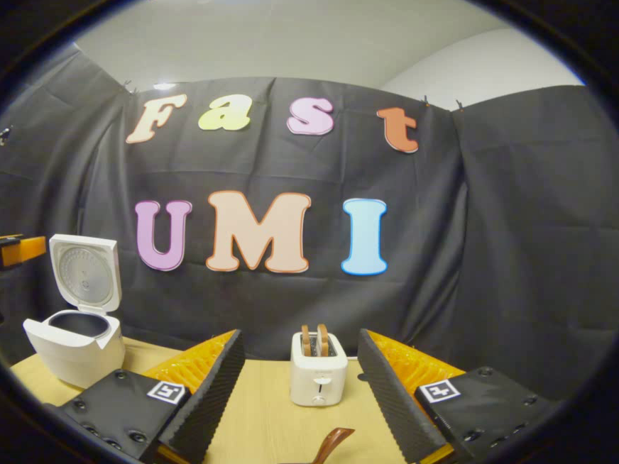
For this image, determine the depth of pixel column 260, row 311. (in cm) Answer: 73.7 centimetres
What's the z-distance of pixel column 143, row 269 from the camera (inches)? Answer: 27.1 inches
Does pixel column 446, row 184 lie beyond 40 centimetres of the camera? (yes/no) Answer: yes
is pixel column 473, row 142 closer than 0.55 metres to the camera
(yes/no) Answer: no
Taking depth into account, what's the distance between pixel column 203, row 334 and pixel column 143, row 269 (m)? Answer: 0.359 metres
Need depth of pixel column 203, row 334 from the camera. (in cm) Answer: 69.3 centimetres
